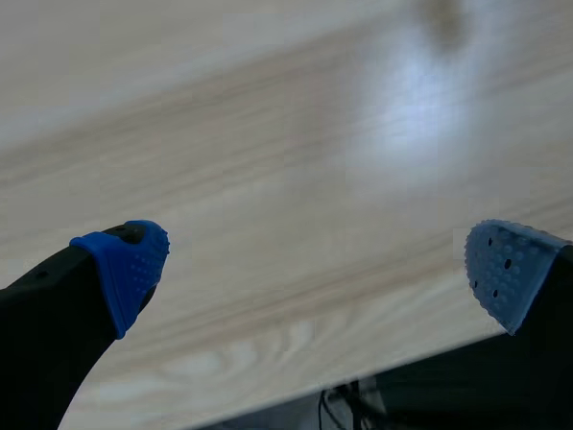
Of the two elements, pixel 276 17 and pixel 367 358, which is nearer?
pixel 367 358

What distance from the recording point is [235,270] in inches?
8.55

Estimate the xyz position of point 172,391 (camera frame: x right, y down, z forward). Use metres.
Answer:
(-0.063, 0.098, 0.207)

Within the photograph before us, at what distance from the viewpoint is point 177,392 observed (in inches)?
8.13

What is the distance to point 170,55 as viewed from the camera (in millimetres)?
254

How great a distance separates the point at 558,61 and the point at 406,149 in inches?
4.01

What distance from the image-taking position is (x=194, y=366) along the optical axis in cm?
20.8

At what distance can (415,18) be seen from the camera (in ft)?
0.774

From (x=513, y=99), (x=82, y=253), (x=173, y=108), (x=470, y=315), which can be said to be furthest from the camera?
(x=173, y=108)

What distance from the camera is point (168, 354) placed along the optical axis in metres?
0.212

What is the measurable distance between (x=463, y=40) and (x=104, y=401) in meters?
0.300

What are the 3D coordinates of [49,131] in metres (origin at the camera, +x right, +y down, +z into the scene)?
(-0.160, -0.057, 0.254)

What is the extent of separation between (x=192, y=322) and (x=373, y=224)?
0.117 meters

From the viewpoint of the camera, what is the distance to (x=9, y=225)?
243 mm

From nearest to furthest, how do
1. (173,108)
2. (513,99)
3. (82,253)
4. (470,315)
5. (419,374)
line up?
(82,253), (470,315), (513,99), (173,108), (419,374)

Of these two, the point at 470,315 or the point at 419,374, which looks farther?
the point at 419,374

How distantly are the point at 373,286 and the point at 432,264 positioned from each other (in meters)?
0.034

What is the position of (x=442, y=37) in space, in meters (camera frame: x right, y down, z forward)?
(0.096, -0.109, 0.231)

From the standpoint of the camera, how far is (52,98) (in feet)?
0.850

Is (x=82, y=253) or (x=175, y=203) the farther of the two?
(x=175, y=203)

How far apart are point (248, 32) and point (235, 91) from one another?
4.4 centimetres

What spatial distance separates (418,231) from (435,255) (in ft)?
0.051

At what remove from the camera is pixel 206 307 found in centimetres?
21.5
